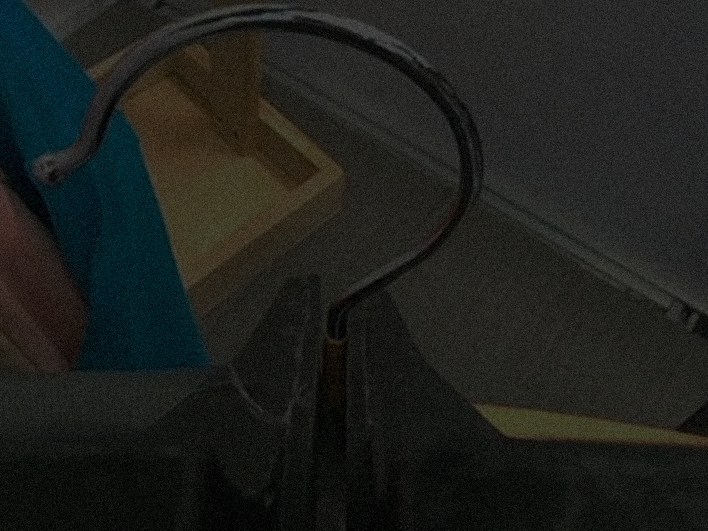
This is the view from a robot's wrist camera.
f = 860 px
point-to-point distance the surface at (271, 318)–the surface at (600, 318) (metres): 0.625
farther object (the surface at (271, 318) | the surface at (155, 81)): surface at (155, 81)
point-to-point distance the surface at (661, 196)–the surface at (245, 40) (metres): 0.367
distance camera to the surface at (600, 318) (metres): 0.710
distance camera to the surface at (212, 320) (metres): 0.681
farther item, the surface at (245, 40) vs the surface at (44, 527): surface at (245, 40)
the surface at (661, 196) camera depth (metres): 0.716
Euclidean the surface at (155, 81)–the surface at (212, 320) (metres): 0.264
